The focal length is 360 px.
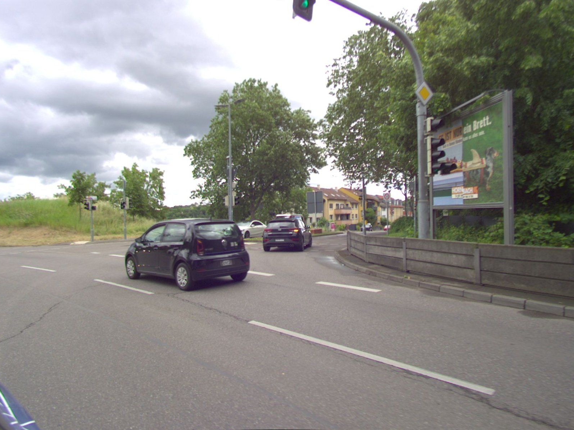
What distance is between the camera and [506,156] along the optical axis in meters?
8.83

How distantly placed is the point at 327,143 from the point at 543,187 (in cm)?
2353

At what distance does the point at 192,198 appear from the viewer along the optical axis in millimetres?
41057

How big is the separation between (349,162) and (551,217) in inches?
1008

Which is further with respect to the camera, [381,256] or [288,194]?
[288,194]

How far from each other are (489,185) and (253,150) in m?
37.3

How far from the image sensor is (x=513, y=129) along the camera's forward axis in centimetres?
883

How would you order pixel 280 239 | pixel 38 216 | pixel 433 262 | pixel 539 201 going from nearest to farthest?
pixel 433 262 → pixel 539 201 → pixel 280 239 → pixel 38 216

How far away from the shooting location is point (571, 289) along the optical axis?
18.2ft

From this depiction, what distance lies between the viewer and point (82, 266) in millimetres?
11399

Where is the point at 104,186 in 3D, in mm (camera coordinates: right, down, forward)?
(-27584, -4213, 53687)

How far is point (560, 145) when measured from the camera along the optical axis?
410 inches

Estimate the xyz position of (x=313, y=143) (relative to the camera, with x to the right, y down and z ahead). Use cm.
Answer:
(314, -848, 4345)

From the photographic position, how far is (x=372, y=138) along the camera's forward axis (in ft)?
100

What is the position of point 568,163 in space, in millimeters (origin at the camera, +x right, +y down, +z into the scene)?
(6973, -1251, 8950)

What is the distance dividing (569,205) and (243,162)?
111 feet

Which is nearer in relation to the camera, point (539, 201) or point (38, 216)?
point (539, 201)

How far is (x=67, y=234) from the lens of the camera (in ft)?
95.1

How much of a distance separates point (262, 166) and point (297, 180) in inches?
387

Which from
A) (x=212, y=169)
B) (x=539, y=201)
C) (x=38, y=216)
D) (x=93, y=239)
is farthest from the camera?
(x=212, y=169)

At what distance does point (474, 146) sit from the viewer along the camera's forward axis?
10199 mm

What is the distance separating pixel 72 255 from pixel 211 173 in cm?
3095
